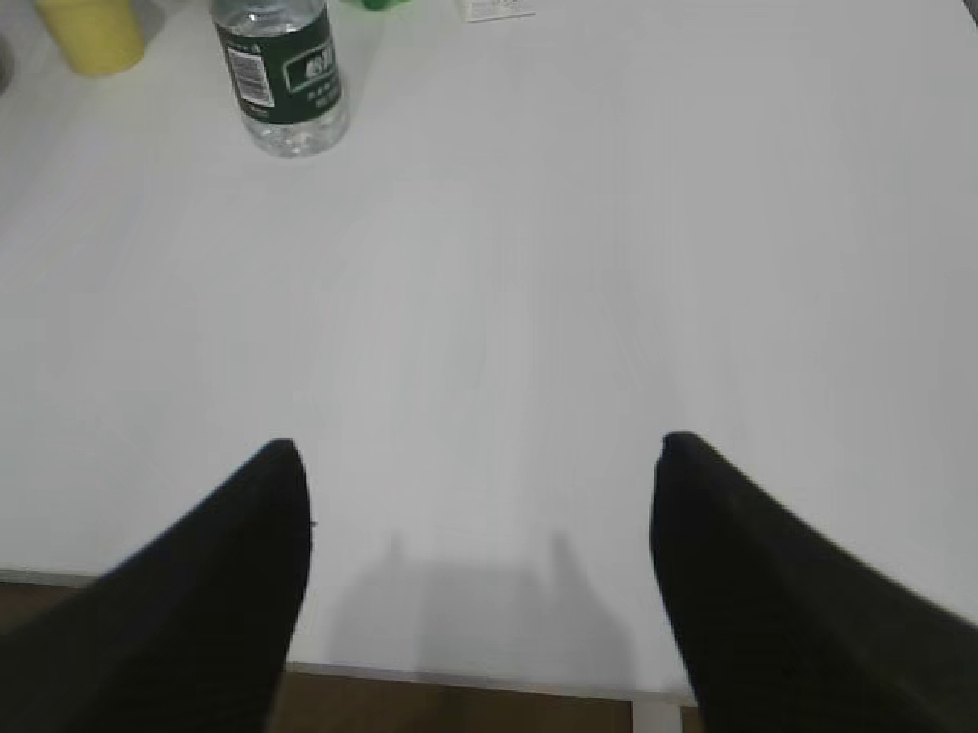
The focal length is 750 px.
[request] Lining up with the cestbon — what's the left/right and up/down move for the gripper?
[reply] Approximately 98 mm left and 36 mm up.
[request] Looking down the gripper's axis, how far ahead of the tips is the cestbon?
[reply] 310 mm ahead.
